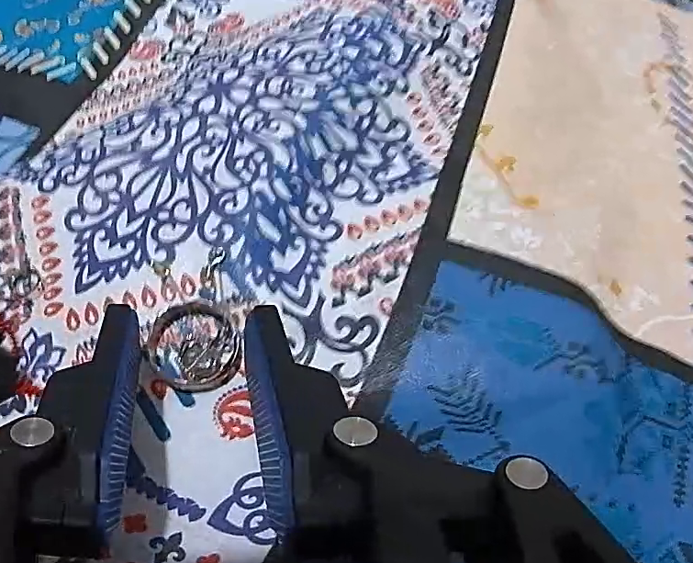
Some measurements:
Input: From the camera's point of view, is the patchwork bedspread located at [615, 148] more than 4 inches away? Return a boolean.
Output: true
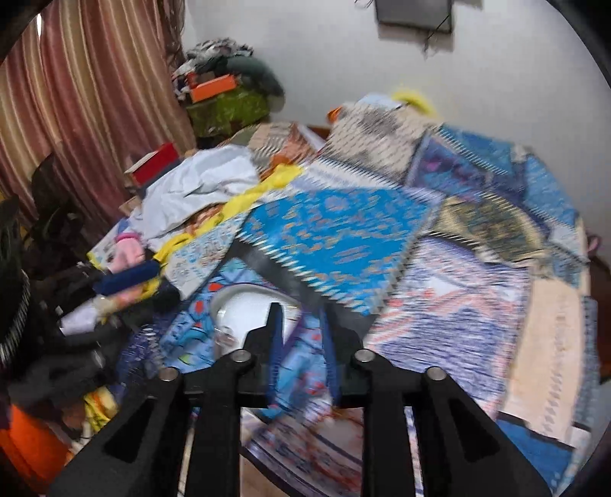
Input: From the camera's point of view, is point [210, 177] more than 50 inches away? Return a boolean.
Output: false
